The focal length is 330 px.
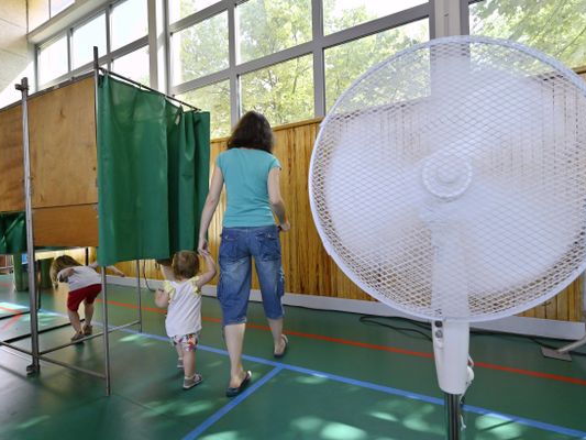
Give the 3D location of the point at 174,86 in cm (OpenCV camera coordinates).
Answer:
(-166, -187, 473)

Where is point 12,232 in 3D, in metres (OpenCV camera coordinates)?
(-2.25, 0.10, 2.76)

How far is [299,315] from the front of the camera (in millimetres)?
3154

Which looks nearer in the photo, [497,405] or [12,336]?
[497,405]

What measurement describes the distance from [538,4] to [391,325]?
2.88m

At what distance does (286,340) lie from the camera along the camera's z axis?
7.83 ft

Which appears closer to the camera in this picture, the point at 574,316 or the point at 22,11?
the point at 574,316

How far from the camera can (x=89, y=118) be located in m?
1.84

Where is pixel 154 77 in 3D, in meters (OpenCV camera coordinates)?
(-1.91, -1.97, 4.69)

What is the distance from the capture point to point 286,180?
3.49 m

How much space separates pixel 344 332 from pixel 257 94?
2906 millimetres

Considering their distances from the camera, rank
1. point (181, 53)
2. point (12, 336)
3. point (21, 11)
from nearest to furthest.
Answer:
point (12, 336) < point (181, 53) < point (21, 11)

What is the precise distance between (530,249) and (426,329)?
232cm

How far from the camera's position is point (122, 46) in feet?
17.6

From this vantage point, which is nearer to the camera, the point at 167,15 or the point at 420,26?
the point at 420,26

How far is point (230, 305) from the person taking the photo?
175cm

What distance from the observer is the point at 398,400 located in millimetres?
1659

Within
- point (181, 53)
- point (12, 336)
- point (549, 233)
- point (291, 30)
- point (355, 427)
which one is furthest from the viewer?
point (181, 53)

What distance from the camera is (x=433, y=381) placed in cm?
183

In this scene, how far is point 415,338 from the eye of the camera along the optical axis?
2462 millimetres

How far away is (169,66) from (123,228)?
3.67 metres

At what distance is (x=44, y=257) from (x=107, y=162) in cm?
459

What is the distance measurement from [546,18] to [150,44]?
4.63 metres
